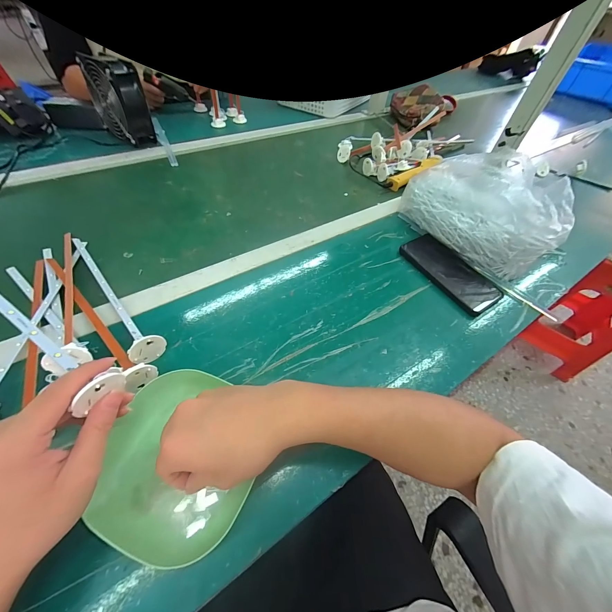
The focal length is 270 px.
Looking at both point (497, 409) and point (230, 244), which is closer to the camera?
point (230, 244)

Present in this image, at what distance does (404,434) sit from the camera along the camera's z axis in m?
0.229

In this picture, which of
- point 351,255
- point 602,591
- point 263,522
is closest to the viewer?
point 602,591

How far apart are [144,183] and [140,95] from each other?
20.7 centimetres

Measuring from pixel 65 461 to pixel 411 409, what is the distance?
26.2 centimetres

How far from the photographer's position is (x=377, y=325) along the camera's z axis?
378mm

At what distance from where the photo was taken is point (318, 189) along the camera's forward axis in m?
0.601

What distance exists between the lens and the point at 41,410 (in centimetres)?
17.7

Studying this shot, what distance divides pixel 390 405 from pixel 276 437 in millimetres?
99

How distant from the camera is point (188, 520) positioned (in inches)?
9.24

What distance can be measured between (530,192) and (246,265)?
0.414 metres

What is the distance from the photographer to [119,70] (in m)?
0.546

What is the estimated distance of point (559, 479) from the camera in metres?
0.202

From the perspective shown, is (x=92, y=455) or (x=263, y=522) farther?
(x=263, y=522)

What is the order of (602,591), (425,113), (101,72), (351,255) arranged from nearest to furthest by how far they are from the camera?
(602,591)
(351,255)
(101,72)
(425,113)

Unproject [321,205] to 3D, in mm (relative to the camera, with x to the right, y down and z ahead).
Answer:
(33, -212, 567)

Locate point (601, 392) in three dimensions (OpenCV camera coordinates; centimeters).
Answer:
(129.6, 38.0, 117.7)

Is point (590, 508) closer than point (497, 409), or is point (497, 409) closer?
point (590, 508)

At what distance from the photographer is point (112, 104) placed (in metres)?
0.586

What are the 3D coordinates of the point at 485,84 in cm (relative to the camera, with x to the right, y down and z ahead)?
(106.0, -130.4, 157.9)

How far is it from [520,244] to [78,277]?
0.658 meters

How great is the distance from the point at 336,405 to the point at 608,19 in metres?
2.868

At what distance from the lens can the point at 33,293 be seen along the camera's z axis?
0.367m
